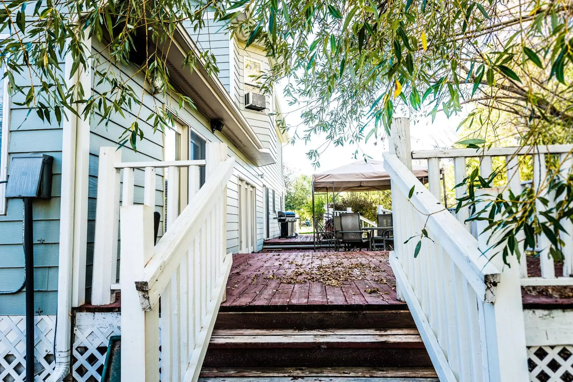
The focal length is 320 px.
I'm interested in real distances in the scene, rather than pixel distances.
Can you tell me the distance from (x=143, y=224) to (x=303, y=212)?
29.2m

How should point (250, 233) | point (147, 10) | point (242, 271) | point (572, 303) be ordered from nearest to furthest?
1. point (572, 303)
2. point (147, 10)
3. point (242, 271)
4. point (250, 233)

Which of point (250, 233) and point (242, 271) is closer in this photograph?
point (242, 271)

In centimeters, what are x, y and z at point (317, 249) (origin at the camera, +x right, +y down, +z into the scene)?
(79, 148, 810)

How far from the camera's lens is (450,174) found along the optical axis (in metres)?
11.5

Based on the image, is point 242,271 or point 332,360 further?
point 242,271

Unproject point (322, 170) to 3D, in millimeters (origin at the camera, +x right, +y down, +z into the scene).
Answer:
(1045, -611, 9422)

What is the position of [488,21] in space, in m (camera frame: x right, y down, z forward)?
(1.89, -1.59, 3.02)

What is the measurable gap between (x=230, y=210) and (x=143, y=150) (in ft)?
10.0

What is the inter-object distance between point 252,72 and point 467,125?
573cm

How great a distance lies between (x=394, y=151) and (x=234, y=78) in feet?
17.9

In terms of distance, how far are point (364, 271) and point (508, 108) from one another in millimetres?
2076

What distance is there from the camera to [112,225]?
2.18 meters

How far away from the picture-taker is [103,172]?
2170mm

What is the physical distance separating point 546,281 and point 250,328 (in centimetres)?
165

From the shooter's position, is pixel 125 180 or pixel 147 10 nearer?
pixel 125 180

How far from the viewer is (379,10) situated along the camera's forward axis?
85.9 inches

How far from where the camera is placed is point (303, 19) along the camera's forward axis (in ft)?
7.37

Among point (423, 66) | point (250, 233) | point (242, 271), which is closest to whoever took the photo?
point (423, 66)

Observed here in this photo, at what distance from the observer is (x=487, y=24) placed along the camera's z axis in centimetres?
351

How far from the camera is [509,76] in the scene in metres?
1.01

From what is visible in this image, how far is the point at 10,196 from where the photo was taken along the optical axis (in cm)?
202

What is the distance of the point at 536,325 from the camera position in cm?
150
